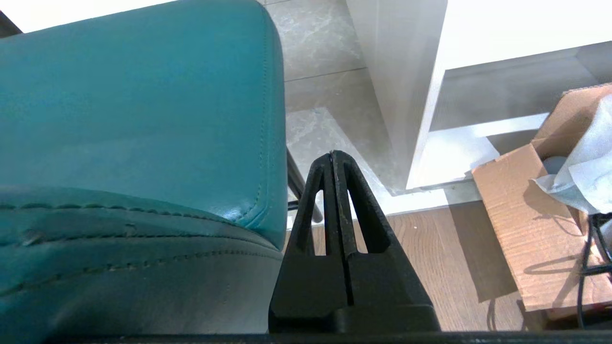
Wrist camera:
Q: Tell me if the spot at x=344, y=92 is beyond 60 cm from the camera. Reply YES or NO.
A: YES
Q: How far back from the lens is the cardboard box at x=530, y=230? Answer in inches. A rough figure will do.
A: around 23 in
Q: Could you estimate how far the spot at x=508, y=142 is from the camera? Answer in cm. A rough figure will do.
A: around 76 cm
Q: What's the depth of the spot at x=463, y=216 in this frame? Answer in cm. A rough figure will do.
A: around 79 cm
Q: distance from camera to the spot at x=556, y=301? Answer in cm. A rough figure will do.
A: around 53 cm
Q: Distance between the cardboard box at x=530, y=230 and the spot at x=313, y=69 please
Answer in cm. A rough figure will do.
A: around 91 cm
